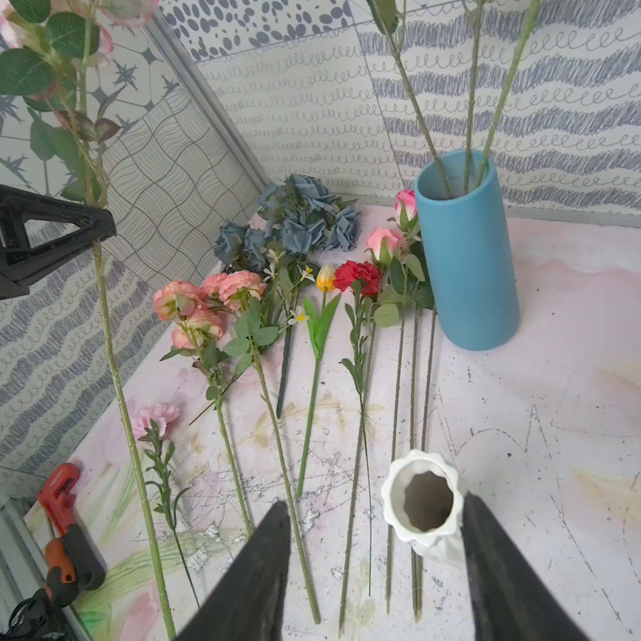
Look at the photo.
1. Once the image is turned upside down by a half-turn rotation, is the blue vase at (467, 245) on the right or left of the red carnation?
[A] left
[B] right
A
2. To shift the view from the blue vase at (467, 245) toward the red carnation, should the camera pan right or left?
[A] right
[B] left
B
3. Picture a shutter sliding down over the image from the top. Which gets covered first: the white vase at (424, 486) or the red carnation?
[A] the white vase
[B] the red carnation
B
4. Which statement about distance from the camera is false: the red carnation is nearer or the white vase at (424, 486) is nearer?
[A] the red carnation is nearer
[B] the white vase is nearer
A
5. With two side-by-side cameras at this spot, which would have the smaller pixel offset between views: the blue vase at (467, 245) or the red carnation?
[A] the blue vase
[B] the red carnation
B
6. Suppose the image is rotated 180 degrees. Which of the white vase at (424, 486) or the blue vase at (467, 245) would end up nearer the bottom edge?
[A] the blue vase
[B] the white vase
A
